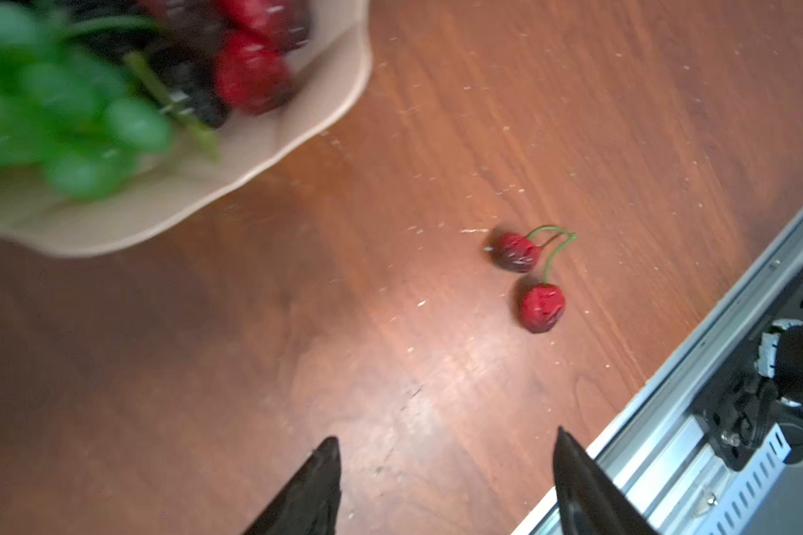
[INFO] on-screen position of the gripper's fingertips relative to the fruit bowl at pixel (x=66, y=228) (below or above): below
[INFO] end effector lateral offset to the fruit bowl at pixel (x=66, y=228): left: 0.13 meters
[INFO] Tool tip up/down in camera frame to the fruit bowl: up
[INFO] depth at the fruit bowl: 0.11 meters
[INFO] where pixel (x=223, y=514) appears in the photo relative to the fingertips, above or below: below
